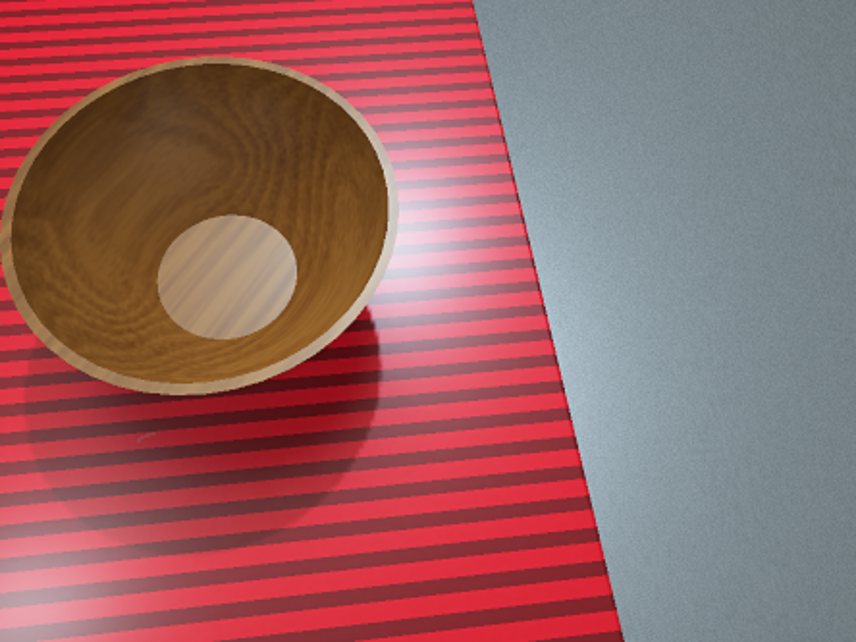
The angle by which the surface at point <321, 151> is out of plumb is 32°.
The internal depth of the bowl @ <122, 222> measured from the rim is 5cm.
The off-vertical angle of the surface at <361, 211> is 30°.
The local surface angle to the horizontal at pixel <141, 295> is 49°.
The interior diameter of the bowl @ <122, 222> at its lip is 13cm.
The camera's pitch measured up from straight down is 23°.
